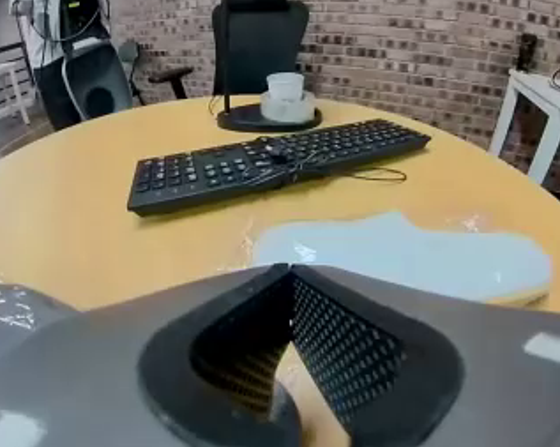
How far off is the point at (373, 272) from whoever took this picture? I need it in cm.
21.2
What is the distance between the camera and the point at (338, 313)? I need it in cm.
8.3
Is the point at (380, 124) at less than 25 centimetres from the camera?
no
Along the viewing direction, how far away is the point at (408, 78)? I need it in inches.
48.9
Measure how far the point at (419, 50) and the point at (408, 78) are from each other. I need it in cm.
17.1
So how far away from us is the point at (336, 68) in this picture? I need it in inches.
53.8
